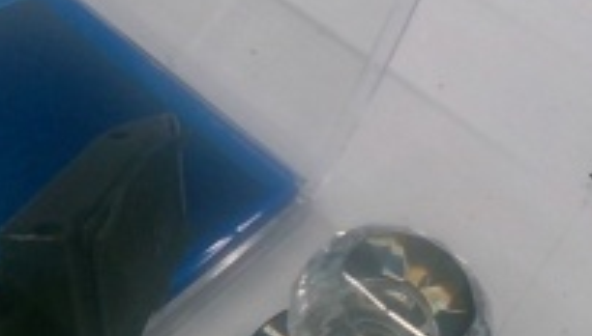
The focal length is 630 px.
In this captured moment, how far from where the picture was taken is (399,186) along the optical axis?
0.21m

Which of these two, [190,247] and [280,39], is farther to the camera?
[280,39]

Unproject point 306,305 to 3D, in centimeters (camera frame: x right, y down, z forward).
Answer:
(0.2, 2.2, 10.4)

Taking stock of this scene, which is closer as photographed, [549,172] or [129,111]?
[129,111]

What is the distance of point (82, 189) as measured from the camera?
77mm

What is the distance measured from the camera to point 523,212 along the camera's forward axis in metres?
0.21

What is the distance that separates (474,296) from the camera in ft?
0.33

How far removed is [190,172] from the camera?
18.3 centimetres

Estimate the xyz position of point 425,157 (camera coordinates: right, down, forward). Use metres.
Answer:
(0.045, -0.004, 0.217)

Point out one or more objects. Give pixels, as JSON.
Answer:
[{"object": "clear faceted knob", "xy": [390, 325]}]

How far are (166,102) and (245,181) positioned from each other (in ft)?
0.13

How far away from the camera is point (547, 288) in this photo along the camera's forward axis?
0.19m

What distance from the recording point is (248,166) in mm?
186

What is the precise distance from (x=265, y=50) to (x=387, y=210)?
0.06 meters

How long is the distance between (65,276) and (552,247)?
0.553 feet

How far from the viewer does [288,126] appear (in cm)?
21.1

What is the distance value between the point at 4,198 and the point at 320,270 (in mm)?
105
